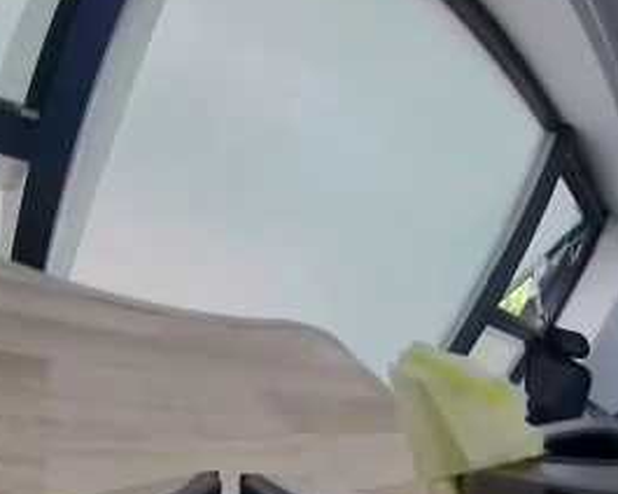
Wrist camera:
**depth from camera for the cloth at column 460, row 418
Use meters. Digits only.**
0.151

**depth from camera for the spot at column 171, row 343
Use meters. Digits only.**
0.379

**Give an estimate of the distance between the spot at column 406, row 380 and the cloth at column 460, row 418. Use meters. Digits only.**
0.033

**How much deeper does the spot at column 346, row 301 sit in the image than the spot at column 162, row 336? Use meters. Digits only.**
0.821

